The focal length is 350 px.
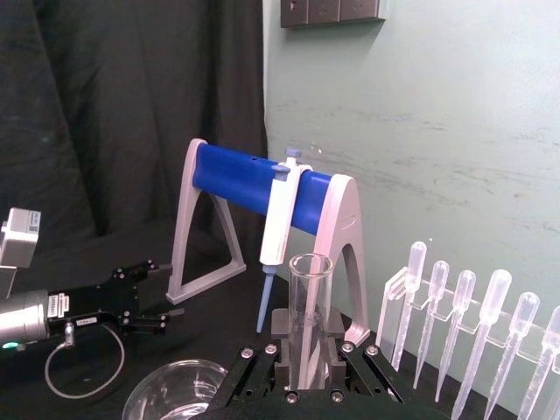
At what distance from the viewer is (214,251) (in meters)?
0.762

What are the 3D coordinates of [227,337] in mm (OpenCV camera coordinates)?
(-79, 196, 530)

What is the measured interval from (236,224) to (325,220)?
0.714 meters

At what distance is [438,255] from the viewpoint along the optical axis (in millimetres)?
751

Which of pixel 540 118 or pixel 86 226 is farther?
pixel 86 226

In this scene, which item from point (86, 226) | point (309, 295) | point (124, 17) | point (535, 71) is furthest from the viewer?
point (86, 226)

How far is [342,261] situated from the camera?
966 mm

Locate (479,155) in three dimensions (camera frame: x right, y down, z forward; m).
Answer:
(0.371, -0.102, 0.632)

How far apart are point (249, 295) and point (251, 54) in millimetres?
614

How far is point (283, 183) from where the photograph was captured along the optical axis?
1.265 feet

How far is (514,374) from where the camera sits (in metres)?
0.685

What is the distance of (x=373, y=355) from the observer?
0.432 ft

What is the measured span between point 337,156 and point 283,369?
0.770 metres

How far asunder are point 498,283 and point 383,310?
0.355 feet

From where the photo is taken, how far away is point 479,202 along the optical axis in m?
0.657

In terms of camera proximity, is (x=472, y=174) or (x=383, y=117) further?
(x=383, y=117)

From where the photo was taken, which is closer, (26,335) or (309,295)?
(309,295)

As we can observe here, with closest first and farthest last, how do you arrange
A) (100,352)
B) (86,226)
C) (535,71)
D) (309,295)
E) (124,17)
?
1. (309,295)
2. (100,352)
3. (535,71)
4. (124,17)
5. (86,226)

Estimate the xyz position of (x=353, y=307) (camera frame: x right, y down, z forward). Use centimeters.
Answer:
(10.8, 14.1, 49.9)

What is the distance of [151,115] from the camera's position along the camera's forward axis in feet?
2.655

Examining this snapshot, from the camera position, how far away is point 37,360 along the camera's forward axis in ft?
1.556

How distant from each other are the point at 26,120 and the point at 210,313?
0.506 metres

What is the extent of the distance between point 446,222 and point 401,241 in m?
0.120
